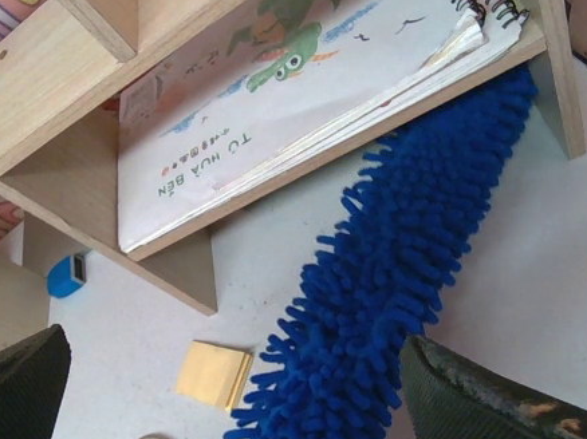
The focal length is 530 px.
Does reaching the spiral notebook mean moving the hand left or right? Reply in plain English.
That's right.
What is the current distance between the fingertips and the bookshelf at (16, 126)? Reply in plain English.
Approximately 248 millimeters.
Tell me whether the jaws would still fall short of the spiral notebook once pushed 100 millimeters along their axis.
Yes.
